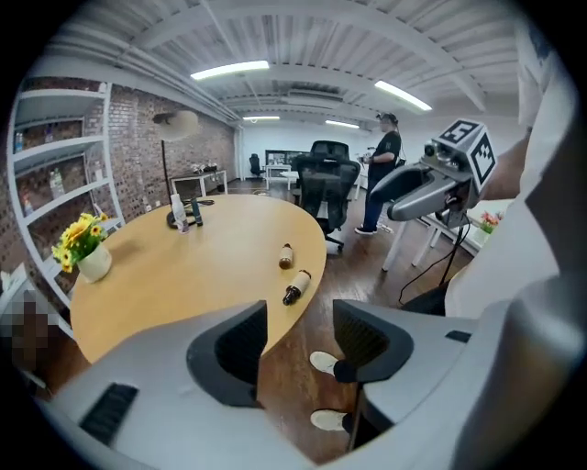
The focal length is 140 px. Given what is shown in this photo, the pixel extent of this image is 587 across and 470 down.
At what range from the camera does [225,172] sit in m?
3.227

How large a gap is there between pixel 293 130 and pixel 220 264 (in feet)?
20.289

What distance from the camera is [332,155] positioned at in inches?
38.78

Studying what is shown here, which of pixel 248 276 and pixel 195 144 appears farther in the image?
pixel 195 144

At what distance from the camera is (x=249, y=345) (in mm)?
79

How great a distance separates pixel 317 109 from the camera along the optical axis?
392.1cm

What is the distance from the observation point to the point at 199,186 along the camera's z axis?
3.258 m

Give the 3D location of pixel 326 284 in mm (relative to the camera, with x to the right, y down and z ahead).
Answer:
(270, 498, 1228)

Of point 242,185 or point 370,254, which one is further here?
point 242,185

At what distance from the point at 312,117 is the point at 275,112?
143.5 cm

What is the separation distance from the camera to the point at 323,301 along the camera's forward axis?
1.064 meters

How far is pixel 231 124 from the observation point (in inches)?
167.61

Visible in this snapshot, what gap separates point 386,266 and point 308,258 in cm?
144.1

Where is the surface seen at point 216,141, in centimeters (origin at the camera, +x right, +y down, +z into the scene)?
(-270.9, -300.9, 383.1)

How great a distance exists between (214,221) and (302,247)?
39.0 cm

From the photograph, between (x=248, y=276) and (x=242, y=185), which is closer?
(x=248, y=276)

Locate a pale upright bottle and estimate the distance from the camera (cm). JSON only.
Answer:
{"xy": [179, 213], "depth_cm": 39.3}

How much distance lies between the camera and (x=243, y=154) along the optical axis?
17.639 ft
